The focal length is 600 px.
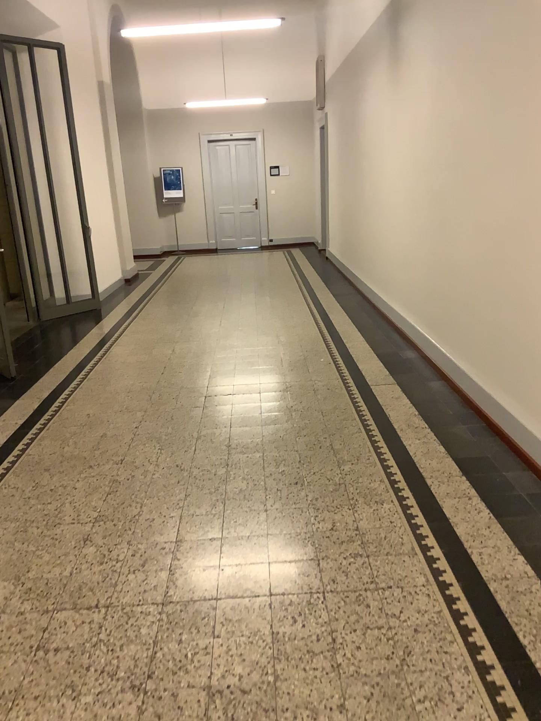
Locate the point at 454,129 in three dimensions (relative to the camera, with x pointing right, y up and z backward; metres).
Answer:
(1.25, 1.51, -4.05)

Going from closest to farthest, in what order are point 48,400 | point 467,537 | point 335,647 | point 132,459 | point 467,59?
point 335,647
point 467,537
point 132,459
point 467,59
point 48,400

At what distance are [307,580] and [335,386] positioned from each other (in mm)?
2214

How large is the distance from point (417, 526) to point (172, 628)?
44.8 inches

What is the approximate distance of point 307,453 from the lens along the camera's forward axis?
3398mm

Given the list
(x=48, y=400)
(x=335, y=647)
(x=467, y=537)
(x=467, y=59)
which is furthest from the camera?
(x=48, y=400)

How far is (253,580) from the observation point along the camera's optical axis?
7.63 feet

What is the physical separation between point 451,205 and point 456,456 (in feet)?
6.19

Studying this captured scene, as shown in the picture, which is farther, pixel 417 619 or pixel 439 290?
pixel 439 290

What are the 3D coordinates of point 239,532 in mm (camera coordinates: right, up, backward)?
(-132, -796, -2656)

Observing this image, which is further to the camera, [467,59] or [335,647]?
[467,59]

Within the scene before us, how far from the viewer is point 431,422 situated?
370 centimetres

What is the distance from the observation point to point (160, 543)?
260 cm

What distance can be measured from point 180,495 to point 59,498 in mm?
623

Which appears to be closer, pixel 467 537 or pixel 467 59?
pixel 467 537

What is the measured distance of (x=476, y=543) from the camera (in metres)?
2.46

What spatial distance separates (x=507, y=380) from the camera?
132 inches

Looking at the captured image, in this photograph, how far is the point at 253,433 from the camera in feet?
12.1

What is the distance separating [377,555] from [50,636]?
127 cm

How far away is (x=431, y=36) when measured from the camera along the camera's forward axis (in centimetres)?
435

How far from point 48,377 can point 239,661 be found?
3524 mm

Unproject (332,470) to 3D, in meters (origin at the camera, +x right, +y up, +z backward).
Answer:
(0.34, -0.63, -3.18)

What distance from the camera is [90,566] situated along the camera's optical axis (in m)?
2.47
